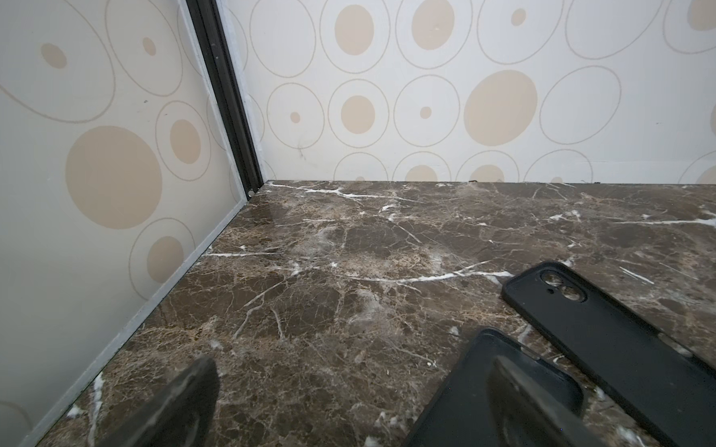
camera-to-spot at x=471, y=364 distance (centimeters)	21
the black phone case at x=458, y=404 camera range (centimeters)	19
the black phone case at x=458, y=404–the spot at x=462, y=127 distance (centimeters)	38
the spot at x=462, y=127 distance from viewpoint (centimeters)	45
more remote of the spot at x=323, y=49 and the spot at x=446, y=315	spot at x=323, y=49
